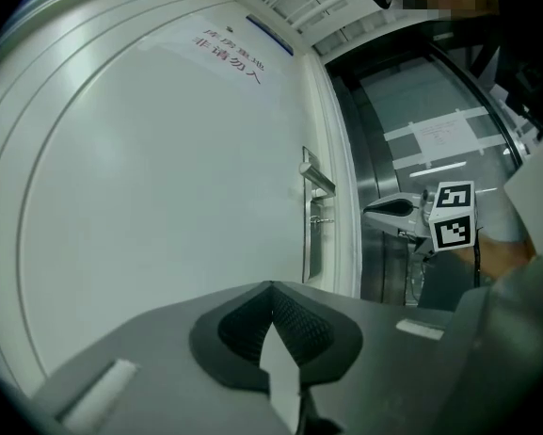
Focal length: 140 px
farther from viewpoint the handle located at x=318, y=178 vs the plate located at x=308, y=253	the plate
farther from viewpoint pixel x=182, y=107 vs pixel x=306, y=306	pixel x=182, y=107
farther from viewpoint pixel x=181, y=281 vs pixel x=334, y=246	pixel x=334, y=246
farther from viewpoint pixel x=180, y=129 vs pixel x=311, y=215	pixel x=311, y=215
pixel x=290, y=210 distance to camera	28.6 centimeters
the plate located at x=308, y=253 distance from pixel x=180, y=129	32.3 centimeters
